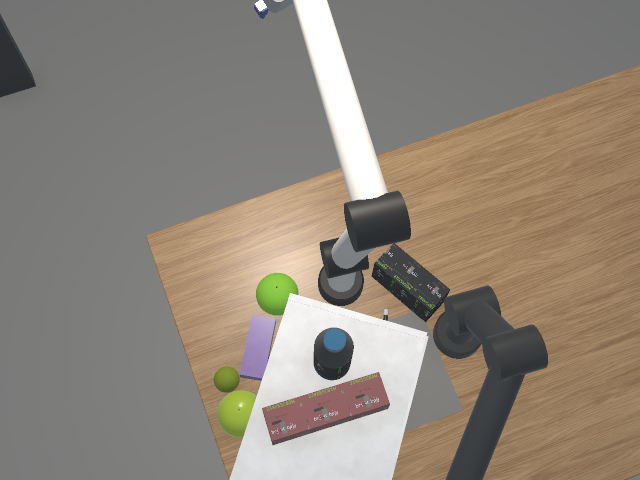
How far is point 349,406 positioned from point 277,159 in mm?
1489

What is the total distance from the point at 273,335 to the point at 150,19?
1.55 m

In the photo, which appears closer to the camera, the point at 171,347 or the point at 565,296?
the point at 565,296

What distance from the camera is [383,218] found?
1.10 meters

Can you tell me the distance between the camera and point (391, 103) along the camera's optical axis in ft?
8.85

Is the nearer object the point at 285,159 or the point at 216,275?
the point at 216,275

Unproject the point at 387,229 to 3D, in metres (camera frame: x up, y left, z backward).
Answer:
(0.014, -0.087, -1.103)

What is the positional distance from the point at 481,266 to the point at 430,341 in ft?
0.62

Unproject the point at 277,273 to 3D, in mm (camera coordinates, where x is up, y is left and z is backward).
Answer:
(-63, 80, -1617)

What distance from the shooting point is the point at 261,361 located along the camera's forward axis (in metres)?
1.59

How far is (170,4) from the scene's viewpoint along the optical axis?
9.256ft

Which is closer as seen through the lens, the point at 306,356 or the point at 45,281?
the point at 306,356

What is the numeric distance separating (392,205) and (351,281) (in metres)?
0.51

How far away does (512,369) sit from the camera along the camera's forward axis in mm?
1288

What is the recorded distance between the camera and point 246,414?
1502 millimetres

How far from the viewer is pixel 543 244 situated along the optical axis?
171.4 centimetres

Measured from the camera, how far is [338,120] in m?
1.19
